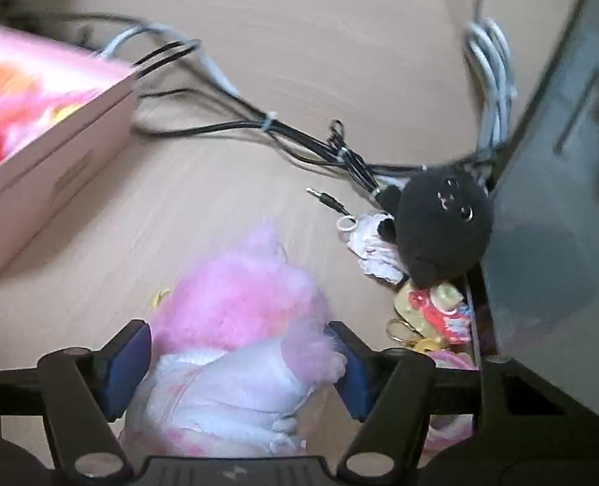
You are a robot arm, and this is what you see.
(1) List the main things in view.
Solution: pink plush doll, black plush, cables, pink box, small trinkets, gripper, desk
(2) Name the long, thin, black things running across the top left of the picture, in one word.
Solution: cables
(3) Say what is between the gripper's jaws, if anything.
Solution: a pink and white plush doll
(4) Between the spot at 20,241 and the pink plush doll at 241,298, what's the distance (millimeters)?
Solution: 177 millimetres
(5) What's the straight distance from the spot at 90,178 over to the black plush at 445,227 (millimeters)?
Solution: 244 millimetres
